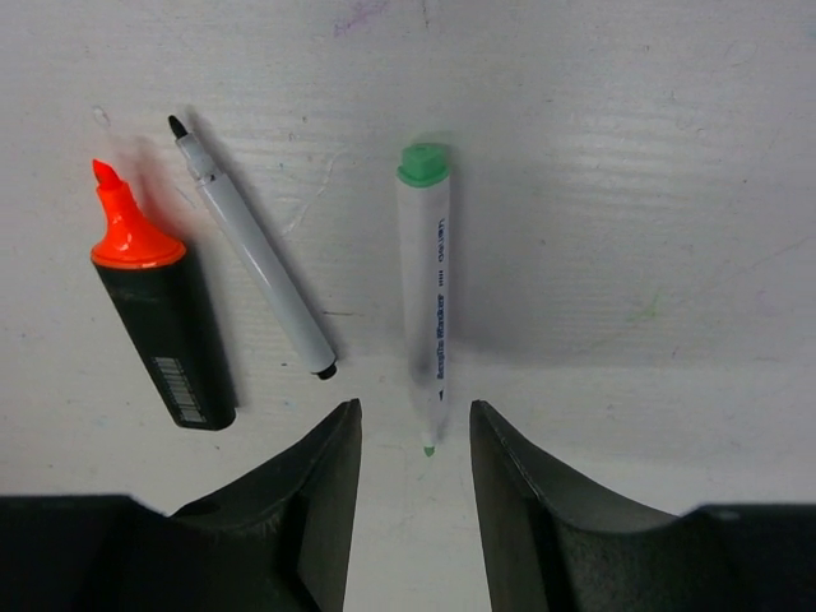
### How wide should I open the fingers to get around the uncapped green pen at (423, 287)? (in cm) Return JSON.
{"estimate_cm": 1.4}

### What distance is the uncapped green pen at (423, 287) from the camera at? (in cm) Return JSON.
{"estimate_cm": 14.3}

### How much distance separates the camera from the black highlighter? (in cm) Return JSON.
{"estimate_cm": 14.9}

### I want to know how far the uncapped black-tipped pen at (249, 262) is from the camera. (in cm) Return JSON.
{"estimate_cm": 14.3}

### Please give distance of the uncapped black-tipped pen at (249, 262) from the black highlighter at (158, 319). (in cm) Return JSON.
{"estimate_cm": 3.4}

